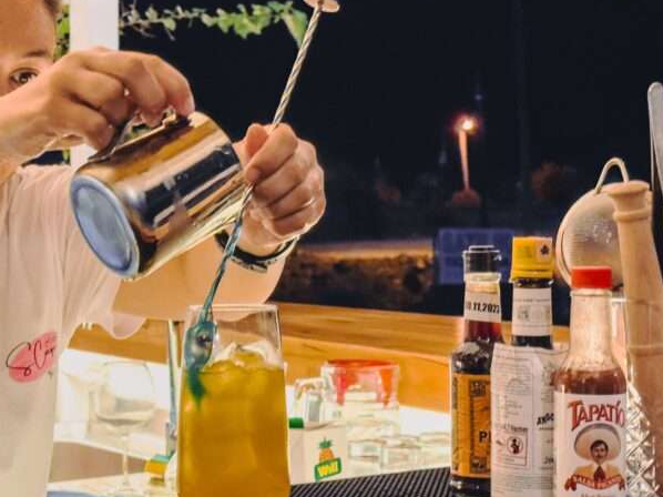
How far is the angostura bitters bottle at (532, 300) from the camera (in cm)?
124.5
